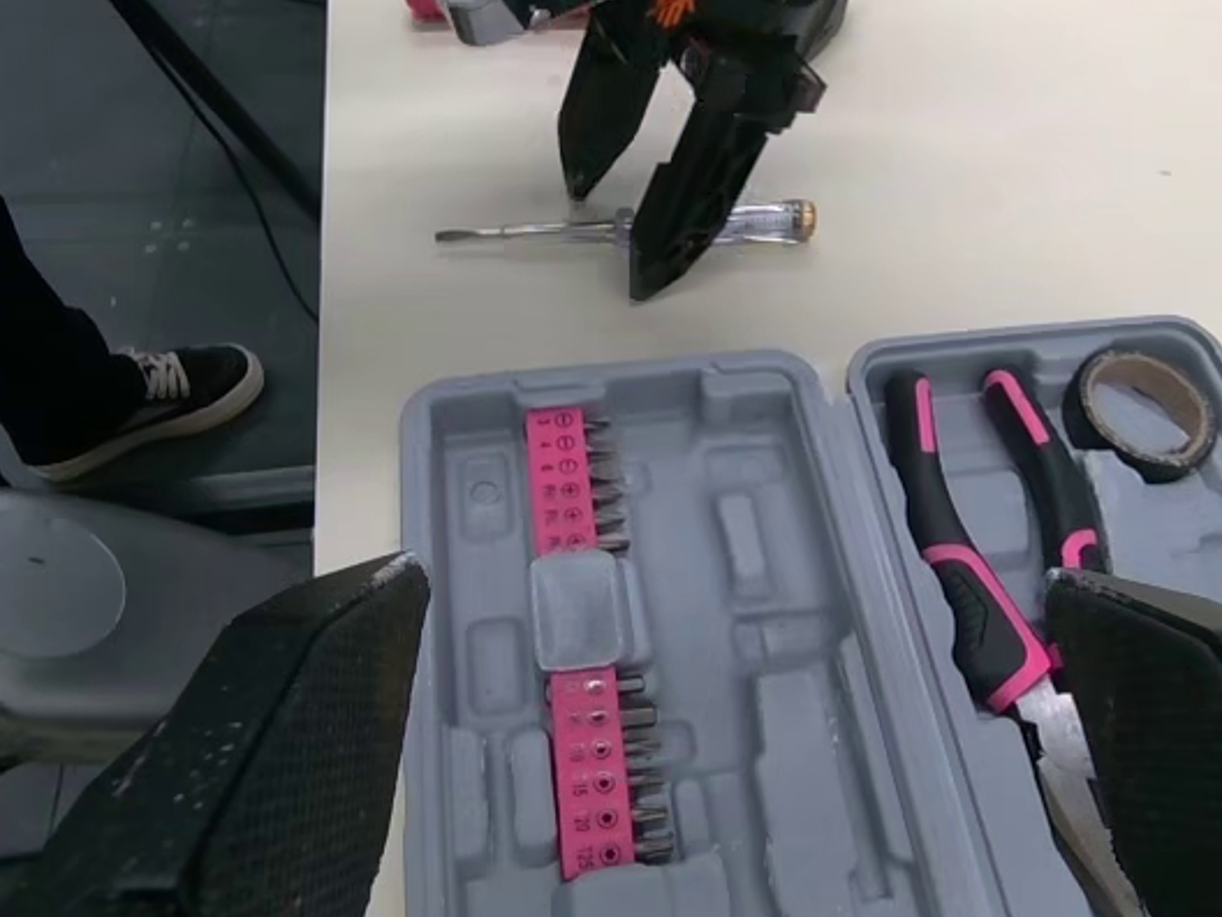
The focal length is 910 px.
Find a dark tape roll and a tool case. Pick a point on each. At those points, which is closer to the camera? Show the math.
Dark tape roll: at (1146, 373), depth ≈ 27.2 cm
Tool case: at (864, 906), depth ≈ 19.9 cm
Comparison: 19.9 < 27.2
Closer: tool case
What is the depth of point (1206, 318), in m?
0.30
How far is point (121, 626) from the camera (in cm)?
32.8
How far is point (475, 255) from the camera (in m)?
0.31
